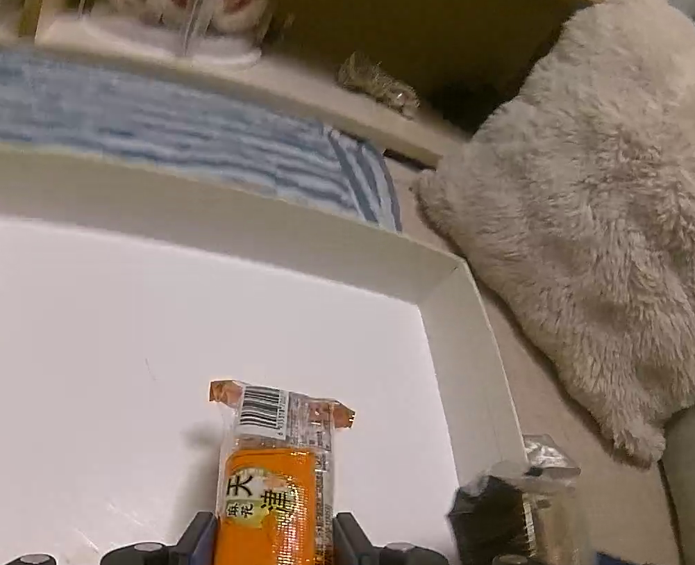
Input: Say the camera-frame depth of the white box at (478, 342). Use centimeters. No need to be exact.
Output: 32 cm
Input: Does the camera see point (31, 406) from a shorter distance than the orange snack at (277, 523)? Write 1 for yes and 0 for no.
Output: 0
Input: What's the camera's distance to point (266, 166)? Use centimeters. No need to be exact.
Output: 39 cm
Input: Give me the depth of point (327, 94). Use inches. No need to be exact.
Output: 21 in
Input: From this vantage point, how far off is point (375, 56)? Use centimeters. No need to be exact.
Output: 72 cm
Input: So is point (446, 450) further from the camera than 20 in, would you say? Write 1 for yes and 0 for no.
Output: 0
